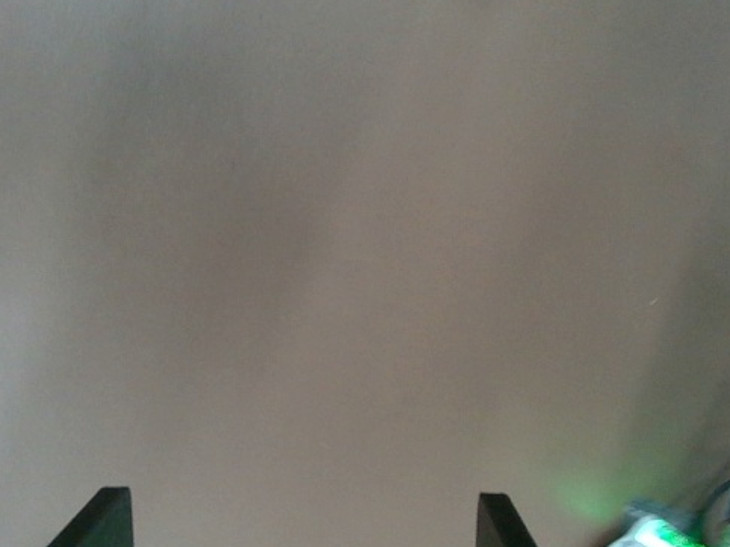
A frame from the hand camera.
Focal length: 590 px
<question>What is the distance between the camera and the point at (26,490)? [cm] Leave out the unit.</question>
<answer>33.0</answer>
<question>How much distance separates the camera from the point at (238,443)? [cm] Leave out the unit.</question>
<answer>39.5</answer>
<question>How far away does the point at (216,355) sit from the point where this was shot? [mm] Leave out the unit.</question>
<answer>383</answer>
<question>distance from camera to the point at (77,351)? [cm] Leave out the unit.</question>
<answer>34.0</answer>
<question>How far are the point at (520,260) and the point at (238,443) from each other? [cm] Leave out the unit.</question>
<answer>28.2</answer>
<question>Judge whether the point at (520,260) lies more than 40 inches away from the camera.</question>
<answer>Nope</answer>
